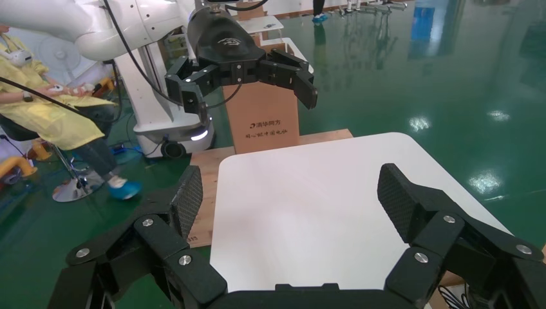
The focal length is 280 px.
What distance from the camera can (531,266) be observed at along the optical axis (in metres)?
0.08

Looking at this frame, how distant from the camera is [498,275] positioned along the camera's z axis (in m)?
0.09

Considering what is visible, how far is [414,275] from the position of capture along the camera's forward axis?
0.07m
